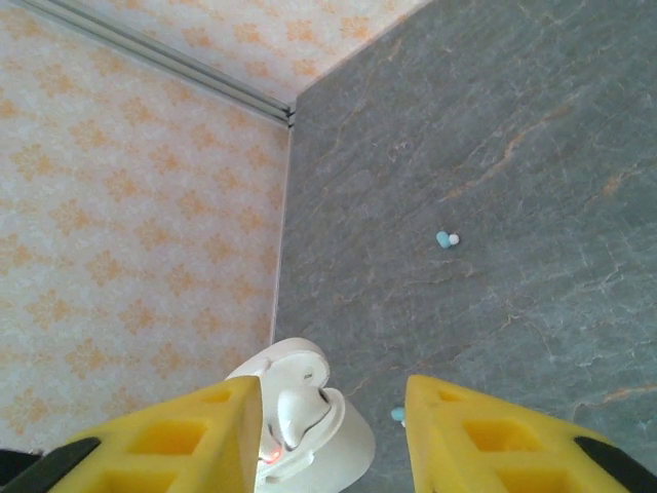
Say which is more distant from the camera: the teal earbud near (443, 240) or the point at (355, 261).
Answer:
point at (355, 261)
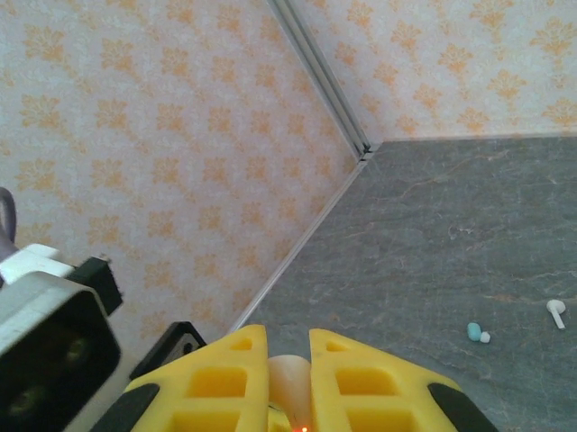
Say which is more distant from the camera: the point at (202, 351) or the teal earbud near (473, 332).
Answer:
teal earbud near (473, 332)
